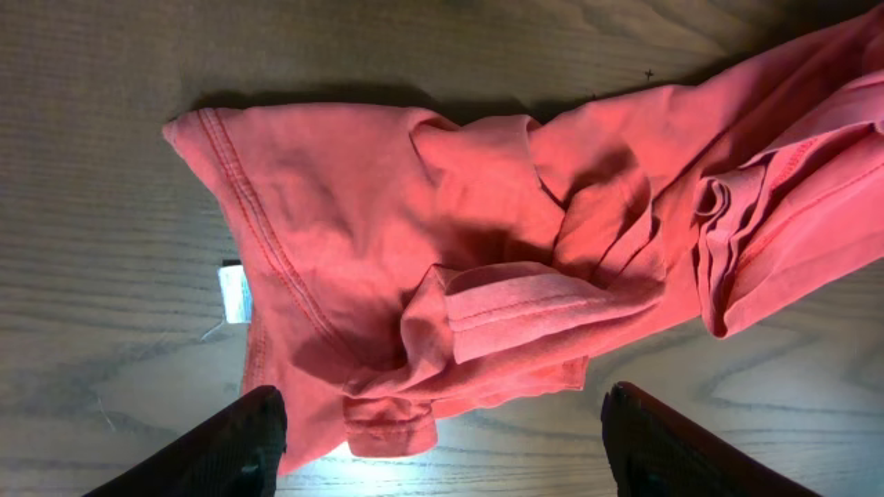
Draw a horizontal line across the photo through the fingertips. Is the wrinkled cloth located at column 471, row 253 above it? Yes.
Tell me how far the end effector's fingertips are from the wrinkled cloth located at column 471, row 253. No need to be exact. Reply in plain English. Straight-line range from the fingertips to the wrinkled cloth located at column 471, row 253: 14 cm.
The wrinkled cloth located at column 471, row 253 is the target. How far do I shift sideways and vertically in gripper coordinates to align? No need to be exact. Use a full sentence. In the gripper frame, pointing the fingers straight at the wrinkled cloth located at column 471, row 253 calls for a shift of 1 cm to the right and 3 cm down.
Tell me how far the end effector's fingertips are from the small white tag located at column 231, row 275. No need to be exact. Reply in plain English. Straight-line range from the fingertips to the small white tag located at column 231, row 275: 18 cm.
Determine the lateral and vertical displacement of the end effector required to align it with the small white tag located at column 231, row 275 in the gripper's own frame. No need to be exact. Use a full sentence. The alignment correction needed for the small white tag located at column 231, row 275 in the gripper's frame is 11 cm to the left and 4 cm down.
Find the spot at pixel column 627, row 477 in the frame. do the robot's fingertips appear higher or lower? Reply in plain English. In the frame, the robot's fingertips appear higher than the spot at pixel column 627, row 477.
